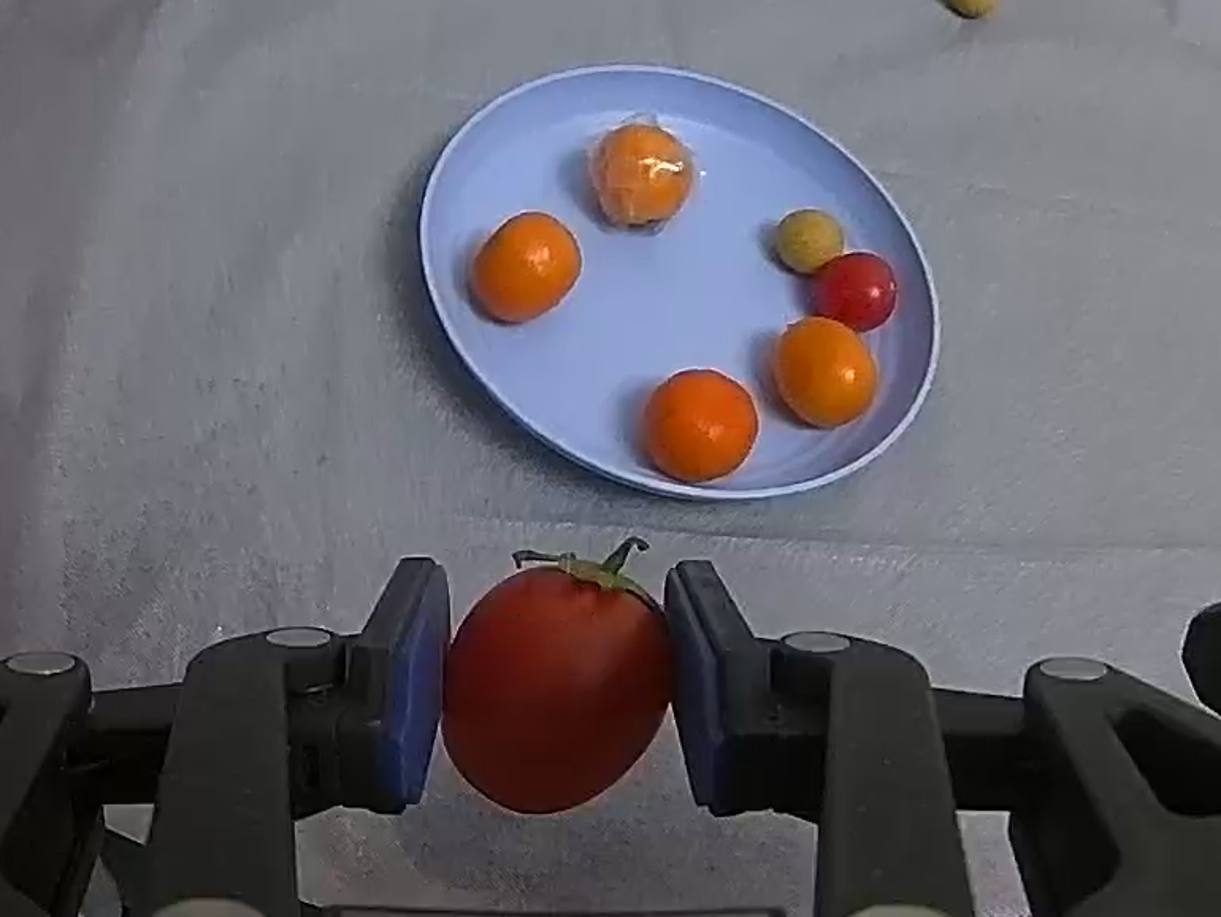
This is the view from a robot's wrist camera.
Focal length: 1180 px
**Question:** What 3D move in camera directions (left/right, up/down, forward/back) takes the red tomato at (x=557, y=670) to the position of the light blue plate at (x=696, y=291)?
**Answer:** right by 5.0 cm / up by 4.7 cm / forward by 31.1 cm

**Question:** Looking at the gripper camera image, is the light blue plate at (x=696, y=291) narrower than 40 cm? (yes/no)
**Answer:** yes

